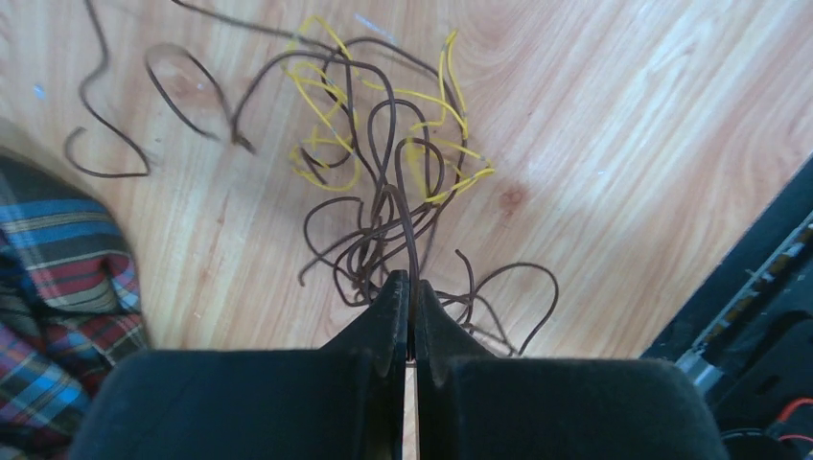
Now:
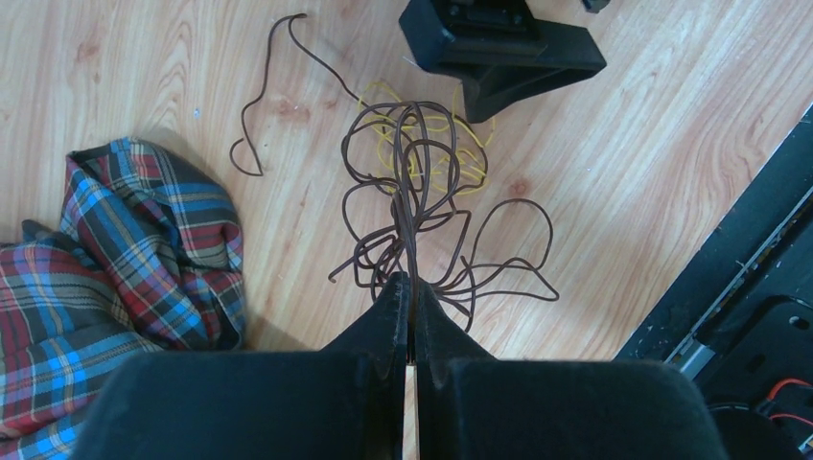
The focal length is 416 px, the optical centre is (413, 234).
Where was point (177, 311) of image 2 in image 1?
[41, 387]
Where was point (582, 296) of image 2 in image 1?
[585, 320]
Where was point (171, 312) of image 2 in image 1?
[29, 390]
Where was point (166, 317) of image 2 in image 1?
[22, 398]
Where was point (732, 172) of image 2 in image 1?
[765, 176]
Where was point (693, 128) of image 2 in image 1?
[728, 122]
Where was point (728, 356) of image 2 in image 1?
[740, 379]
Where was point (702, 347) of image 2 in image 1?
[710, 367]
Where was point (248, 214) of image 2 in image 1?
[142, 235]
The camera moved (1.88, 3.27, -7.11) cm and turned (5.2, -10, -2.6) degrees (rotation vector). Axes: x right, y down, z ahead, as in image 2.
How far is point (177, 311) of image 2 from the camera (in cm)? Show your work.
Match in image 1: (41, 387)
Lens distortion: small
Corrected for the turn = (41, 387) rotated by (-5.2, 10, 2.6) degrees = (139, 395)
Shift in y = 395 - 311 = 84 px
Pixels from centre = 395 - 234 = 161 px
Depth = (focal length * move down - pixels from centre * move ahead) / shift = (416 * 3.27 - 161 * (-7.11)) / 84 = (1360.32 - (-1144.71)) / 84 = 2505.03 / 84 = 29.8 cm
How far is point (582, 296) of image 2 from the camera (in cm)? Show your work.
Match in image 1: (585, 320)
Lens distortion: small
Corrected for the turn = (585, 320) rotated by (-5.2, 10, 2.6) degrees = (678, 381)
Shift in x = 678 - 582 = 96 px
Pixels from centre = 678 - 413 = 265 px
Depth = (focal length * move right - pixels from centre * move ahead) / shift = (416 * 1.88 - 265 * (-7.11)) / 96 = (782.08 - (-1884.15)) / 96 = 2666.23 / 96 = 27.8 cm
